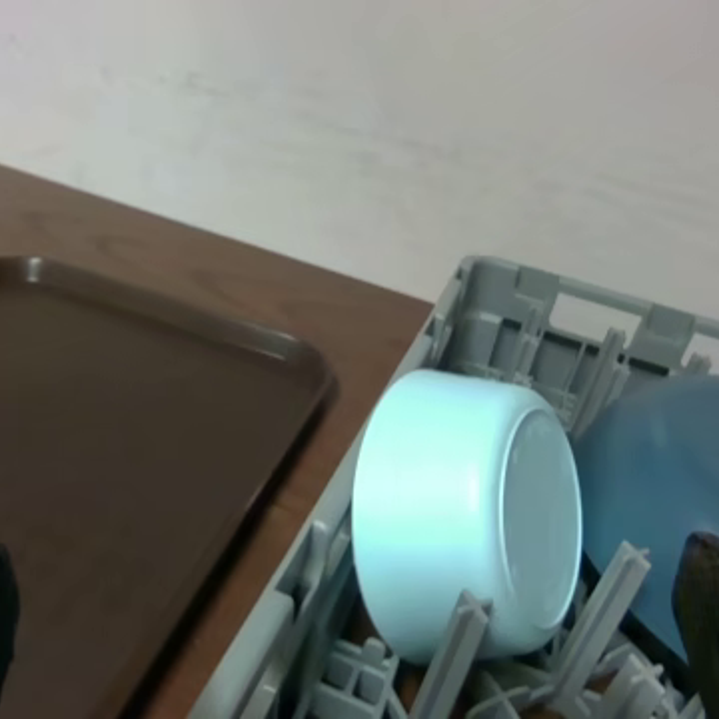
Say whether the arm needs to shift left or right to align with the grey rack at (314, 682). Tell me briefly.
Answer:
Hmm, left.
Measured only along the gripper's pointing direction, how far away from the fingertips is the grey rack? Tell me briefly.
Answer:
0.104 m.
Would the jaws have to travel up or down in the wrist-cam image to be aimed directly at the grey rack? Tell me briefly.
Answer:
The gripper should go down.
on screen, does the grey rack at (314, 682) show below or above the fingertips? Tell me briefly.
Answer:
The grey rack at (314, 682) appears below the fingertips in the picture.
